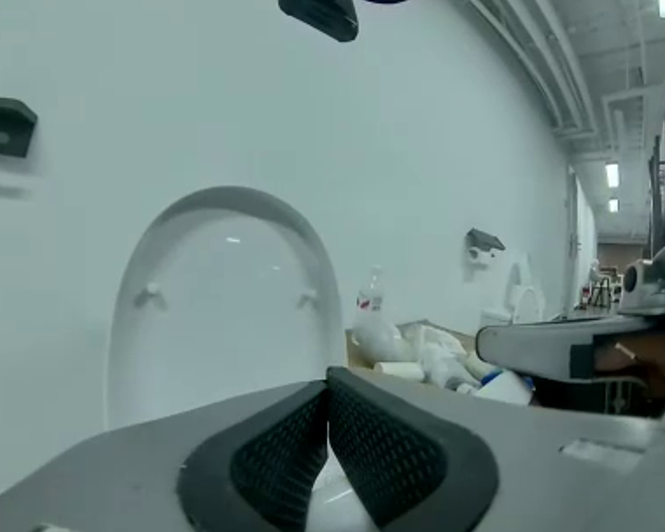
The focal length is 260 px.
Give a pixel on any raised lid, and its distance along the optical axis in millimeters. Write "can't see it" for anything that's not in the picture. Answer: (219, 296), 369 millimetres
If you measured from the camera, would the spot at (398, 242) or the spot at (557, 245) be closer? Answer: The spot at (398, 242).
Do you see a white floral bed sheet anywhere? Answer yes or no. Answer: No.
